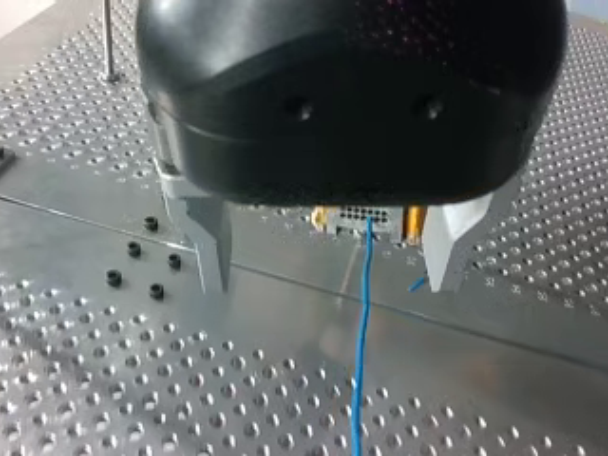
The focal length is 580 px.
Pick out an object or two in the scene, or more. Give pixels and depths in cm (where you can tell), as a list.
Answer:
- cable (361,342)
- connector (361,217): 45.8 cm

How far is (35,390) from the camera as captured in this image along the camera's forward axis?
318 millimetres

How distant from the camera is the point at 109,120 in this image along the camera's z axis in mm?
523

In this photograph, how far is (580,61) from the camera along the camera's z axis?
801 millimetres

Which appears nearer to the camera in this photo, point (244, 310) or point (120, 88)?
point (244, 310)

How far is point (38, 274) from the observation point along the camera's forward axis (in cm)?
37.9

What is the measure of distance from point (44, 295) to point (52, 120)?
0.673 ft

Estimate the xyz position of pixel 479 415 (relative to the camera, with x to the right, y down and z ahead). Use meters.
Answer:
(0.107, 0.115, 0.356)

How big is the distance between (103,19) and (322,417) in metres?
0.415

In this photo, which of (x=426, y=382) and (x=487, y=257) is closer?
(x=426, y=382)

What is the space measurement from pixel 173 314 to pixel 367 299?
13.3 cm

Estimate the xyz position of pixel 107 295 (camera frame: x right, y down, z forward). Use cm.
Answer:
(-12.9, 4.4, 37.6)

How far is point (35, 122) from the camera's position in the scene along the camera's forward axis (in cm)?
50.4

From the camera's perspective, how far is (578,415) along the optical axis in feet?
1.210

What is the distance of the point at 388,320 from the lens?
40.1 cm

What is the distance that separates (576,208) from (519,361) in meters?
0.211

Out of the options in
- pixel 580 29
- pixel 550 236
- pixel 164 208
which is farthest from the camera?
pixel 580 29

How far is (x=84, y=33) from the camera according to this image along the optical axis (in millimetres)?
638
